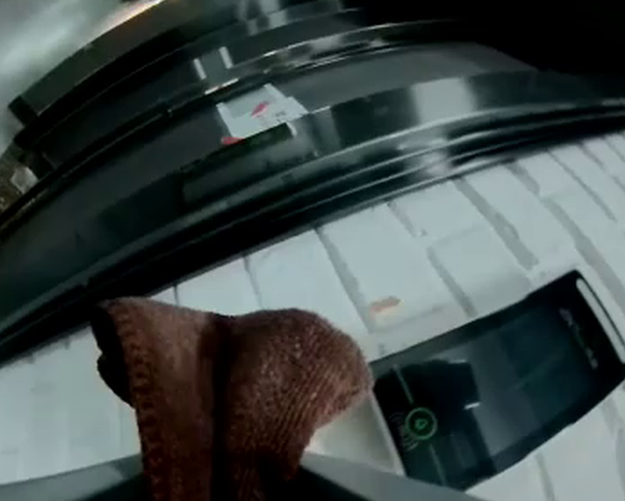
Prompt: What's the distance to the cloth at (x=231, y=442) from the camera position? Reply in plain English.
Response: That's 5.7 centimeters.

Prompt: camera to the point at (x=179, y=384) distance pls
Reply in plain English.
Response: Close to 6.0 centimeters.

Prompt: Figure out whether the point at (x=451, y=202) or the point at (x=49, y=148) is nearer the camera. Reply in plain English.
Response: That's the point at (x=451, y=202).

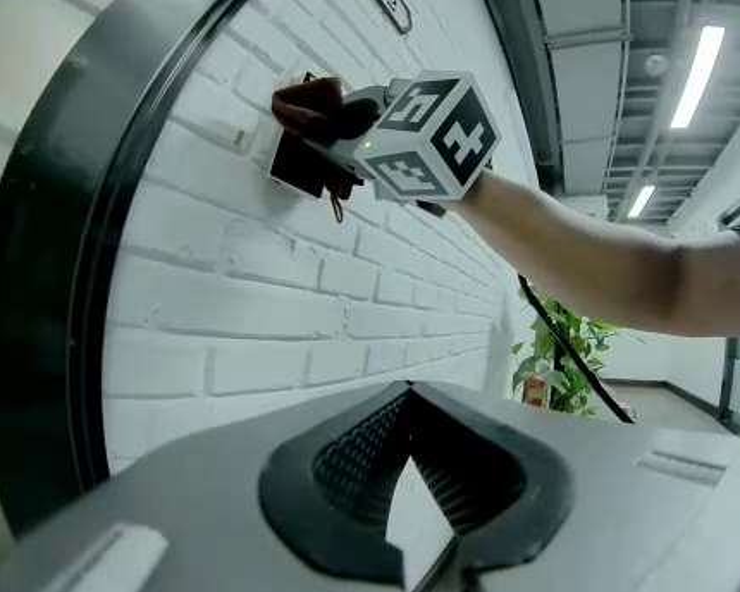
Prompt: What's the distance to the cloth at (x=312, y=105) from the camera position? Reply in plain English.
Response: That's 21.3 centimeters.

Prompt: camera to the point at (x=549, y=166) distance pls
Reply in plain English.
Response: Close to 290.1 centimeters.

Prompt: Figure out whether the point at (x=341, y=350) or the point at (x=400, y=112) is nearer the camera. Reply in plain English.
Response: That's the point at (x=400, y=112).

